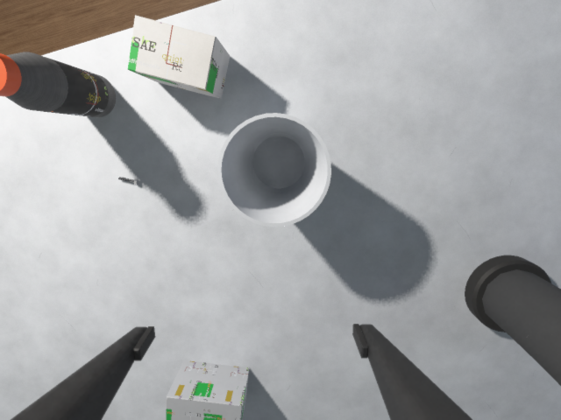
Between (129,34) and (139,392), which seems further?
(139,392)

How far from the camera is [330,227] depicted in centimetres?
38.5

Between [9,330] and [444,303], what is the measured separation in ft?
1.81

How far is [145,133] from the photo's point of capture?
14.52 inches

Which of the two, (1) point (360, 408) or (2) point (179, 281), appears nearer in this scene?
(2) point (179, 281)

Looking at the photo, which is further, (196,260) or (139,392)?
(139,392)

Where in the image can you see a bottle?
[54,86]

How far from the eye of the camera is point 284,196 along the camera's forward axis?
34.2 centimetres

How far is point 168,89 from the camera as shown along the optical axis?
35.8 centimetres

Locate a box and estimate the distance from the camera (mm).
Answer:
(178, 57), 287 mm

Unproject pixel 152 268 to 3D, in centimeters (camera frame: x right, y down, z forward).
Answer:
(-15.6, 7.1, 40.3)

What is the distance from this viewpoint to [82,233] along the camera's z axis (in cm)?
39.6

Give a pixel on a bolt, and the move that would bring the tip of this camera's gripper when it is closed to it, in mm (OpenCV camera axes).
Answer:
[126,179], offset (-165, -81, 248)

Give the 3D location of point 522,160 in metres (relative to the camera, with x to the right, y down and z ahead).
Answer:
(0.266, -0.054, 0.363)

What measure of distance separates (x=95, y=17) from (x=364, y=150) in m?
1.30

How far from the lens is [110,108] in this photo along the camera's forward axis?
36.0 cm

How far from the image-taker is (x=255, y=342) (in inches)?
16.54

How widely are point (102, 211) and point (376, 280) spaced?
0.34 metres

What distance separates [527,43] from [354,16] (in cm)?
17.9

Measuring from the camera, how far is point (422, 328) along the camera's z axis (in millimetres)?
409
